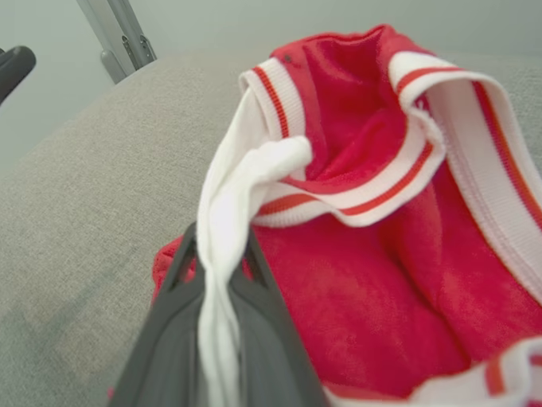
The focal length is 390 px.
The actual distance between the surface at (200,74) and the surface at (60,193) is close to 0.215 m.
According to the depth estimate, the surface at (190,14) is 0.931 m from the camera.
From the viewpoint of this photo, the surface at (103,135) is 0.406 m away.
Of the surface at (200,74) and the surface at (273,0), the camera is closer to the surface at (200,74).
